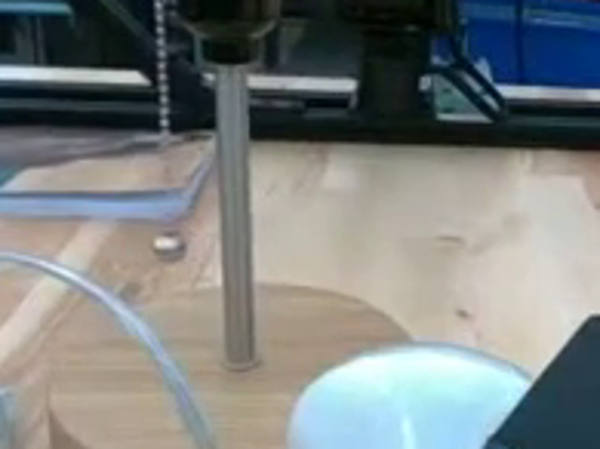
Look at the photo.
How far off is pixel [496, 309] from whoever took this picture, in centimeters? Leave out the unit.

51.0

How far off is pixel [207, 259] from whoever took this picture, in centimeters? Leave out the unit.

57.2

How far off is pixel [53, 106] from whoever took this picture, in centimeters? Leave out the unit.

78.0

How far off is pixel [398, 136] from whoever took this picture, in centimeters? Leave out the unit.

74.2

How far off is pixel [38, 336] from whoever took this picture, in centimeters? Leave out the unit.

50.1

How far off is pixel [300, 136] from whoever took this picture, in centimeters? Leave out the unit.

75.2

